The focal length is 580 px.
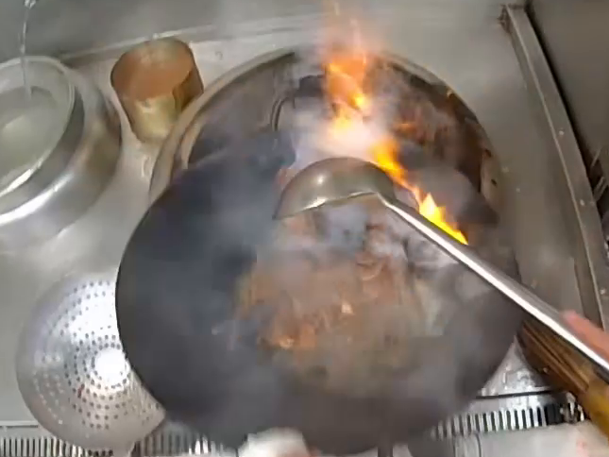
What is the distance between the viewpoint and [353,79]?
0.659 metres

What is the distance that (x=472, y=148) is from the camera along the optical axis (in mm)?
837

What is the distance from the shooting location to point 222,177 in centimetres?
74.5

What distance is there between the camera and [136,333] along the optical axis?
59.4cm

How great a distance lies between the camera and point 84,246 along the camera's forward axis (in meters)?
0.984

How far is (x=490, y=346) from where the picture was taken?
0.548 m

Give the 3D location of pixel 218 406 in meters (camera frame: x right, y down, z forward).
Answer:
(-0.086, 0.174, 0.550)

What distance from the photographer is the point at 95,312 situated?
823 mm

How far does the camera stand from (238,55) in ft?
3.643

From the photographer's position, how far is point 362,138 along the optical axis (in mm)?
728

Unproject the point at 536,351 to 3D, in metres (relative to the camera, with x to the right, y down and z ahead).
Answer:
(0.330, 0.167, 0.765)

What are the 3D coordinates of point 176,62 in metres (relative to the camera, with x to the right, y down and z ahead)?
(-0.225, -0.301, 0.990)
